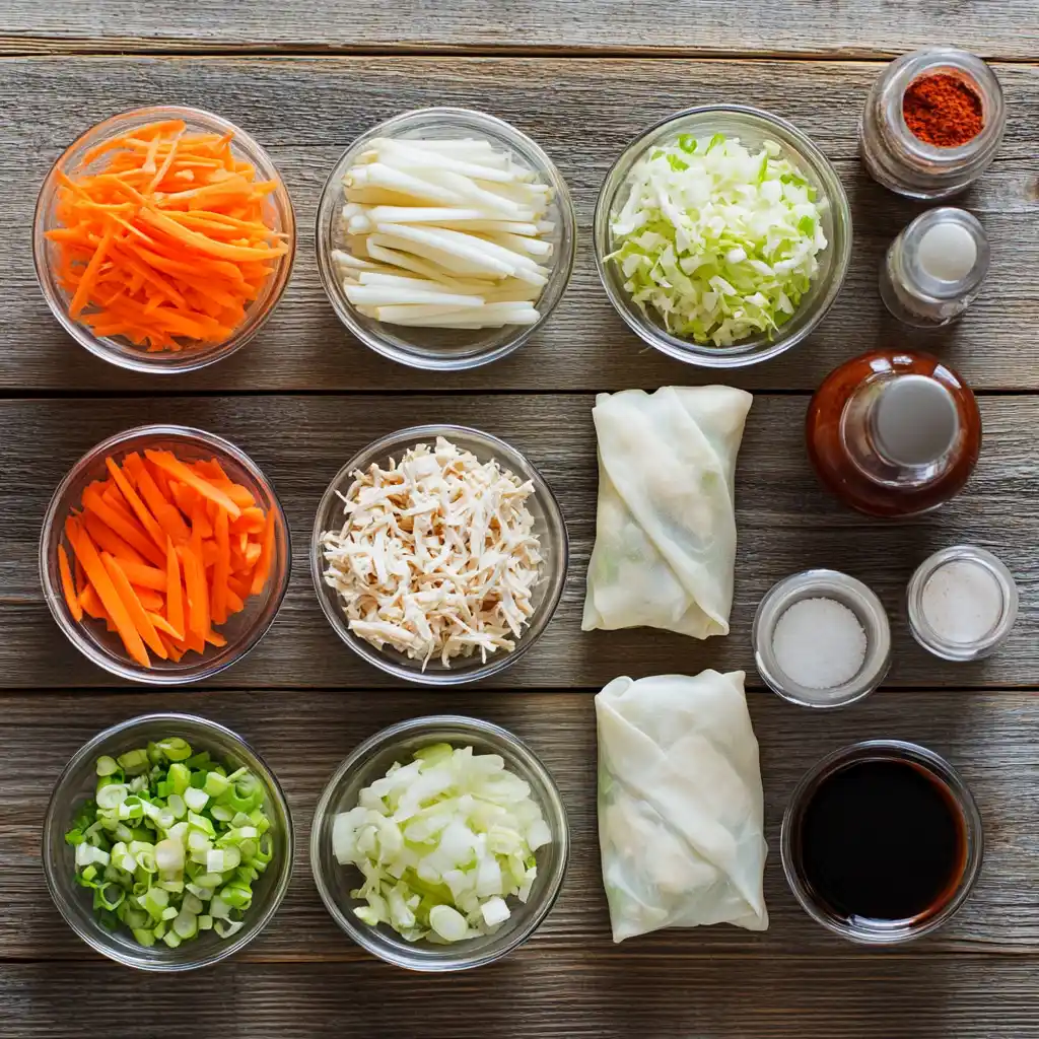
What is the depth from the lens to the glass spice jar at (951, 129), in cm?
91.0
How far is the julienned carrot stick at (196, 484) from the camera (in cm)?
89.6
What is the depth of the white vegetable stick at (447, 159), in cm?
90.3
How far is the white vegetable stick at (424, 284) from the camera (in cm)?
90.6
